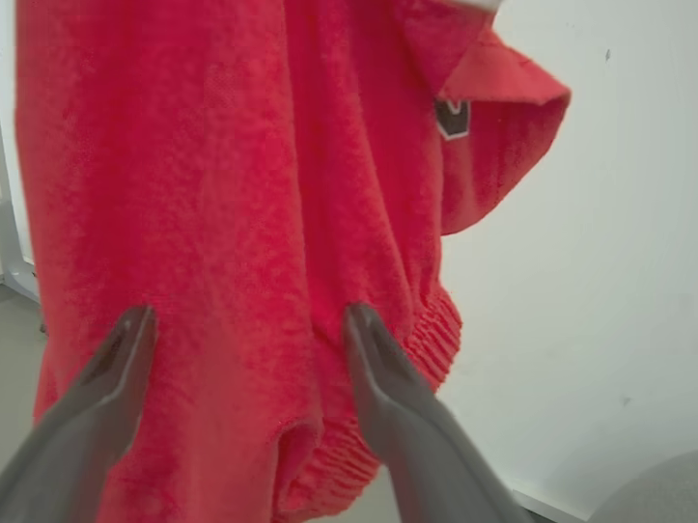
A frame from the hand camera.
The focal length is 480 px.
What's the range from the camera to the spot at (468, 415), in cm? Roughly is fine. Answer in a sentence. Looking through the camera, the spot at (468, 415) is about 65 centimetres away.
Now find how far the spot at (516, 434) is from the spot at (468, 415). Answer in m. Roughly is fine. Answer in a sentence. The distance of the spot at (468, 415) from the spot at (516, 434) is about 0.06 metres.
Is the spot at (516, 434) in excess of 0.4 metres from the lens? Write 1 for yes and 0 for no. 1
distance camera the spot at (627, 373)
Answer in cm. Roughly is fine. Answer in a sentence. The z-distance from the camera to the spot at (627, 373) is 55 centimetres.
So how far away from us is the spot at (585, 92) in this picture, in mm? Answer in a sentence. The estimated depth of the spot at (585, 92) from the camera is 502 millimetres.
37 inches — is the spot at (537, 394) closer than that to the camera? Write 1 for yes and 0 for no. 1
